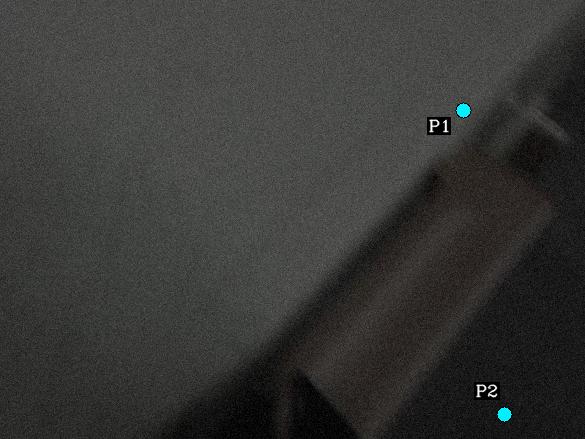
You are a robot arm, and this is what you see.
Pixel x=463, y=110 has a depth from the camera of 0.157 m.
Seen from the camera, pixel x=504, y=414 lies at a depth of 0.340 m.
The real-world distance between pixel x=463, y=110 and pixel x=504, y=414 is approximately 0.225 m.
